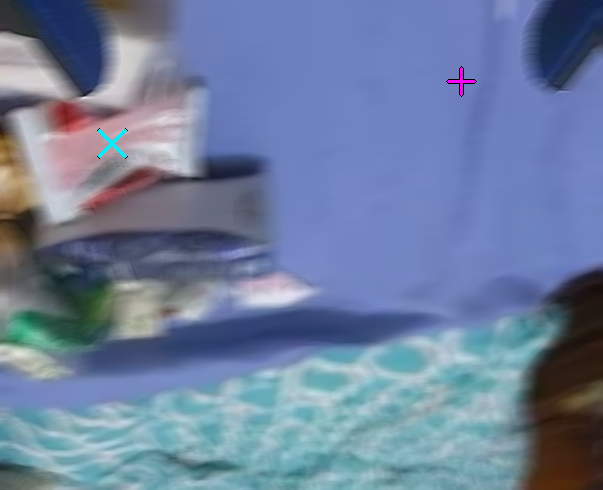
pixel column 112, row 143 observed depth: 23.0 centimeters
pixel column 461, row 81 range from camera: 25.2 centimeters
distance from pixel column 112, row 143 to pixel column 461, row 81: 17.5 centimeters
